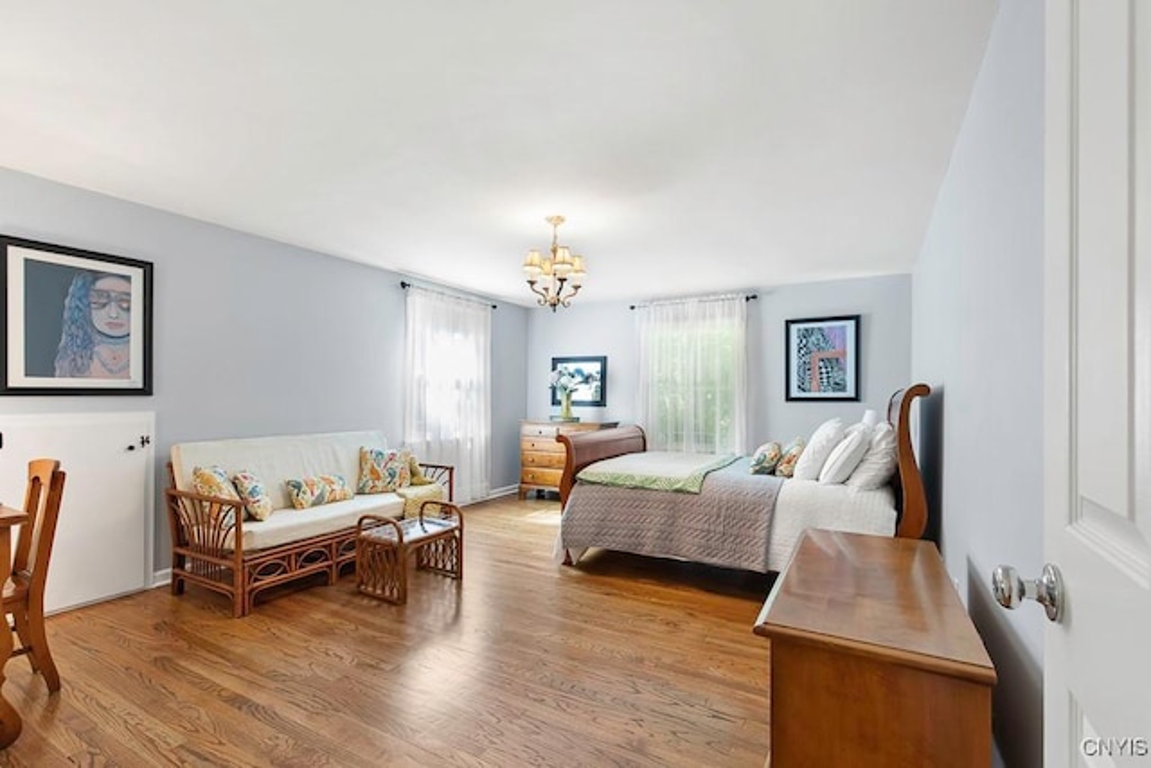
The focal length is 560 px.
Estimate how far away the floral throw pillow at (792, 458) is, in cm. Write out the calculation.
Edges: (798, 438), (782, 477)
True size ≈ 29.4 cm
Size in the image = √((798 - 782)² + (477 - 438)²) = 42 px
Distance = focal length · true size / size in the image = 560 · 29.4 / 42 = 392.0 cm
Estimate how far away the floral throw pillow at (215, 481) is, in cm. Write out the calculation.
Edges: (191, 482), (236, 489)
True size ≈ 27.6 cm
Size in the image = √((236 - 191)² + (489 - 482)²) = 46 px
Distance = focal length · true size / size in the image = 560 · 27.6 / 46 = 336.0 cm
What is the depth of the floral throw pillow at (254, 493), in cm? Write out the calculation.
Edges: (241, 471), (265, 520)
True size ≈ 34.3 cm
Size in the image = √((265 - 241)² + (520 - 471)²) = 55 px
Distance = focal length · true size / size in the image = 560 · 34.3 / 55 = 349.2 cm
